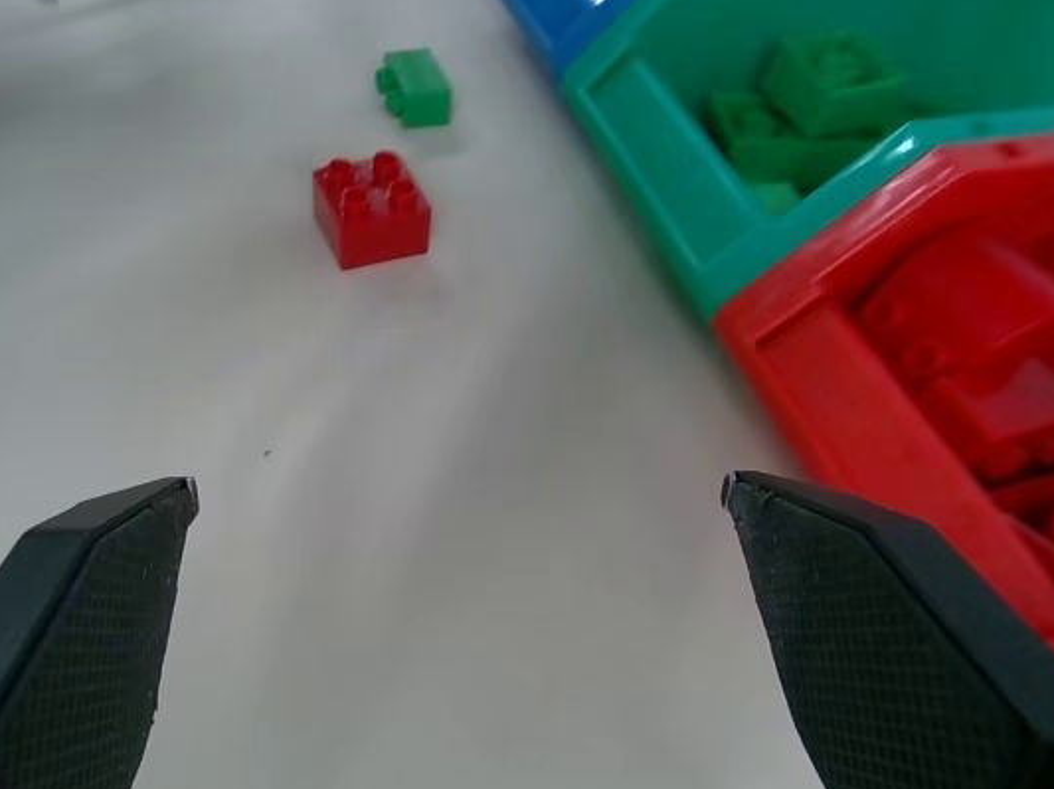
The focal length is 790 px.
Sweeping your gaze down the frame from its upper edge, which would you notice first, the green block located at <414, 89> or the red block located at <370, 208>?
the green block
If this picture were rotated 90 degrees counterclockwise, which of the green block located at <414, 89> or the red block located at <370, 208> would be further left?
the green block
